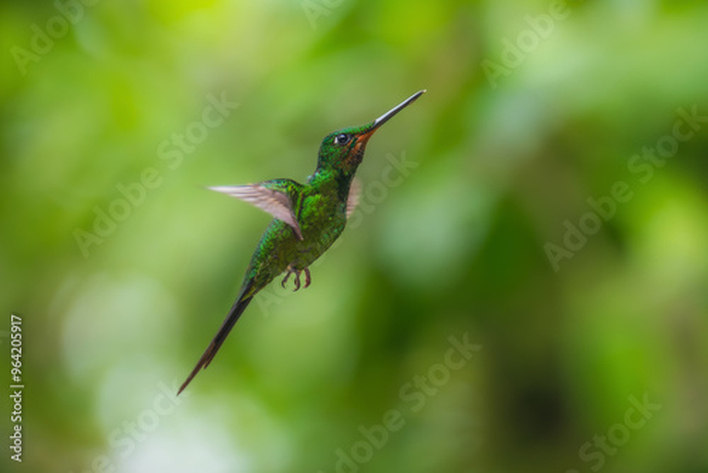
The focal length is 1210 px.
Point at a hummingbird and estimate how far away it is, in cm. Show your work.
Location: (299, 217)
Endpoints: (177, 392), (424, 89)
Size in pixels = √((424 - 177)² + (392 - 89)²) = 391 px
Actual size ≈ 14.5 cm
Depth = focal length × actual size / size in pixels = 1210 × 14.5 / 391 = 44.9 cm
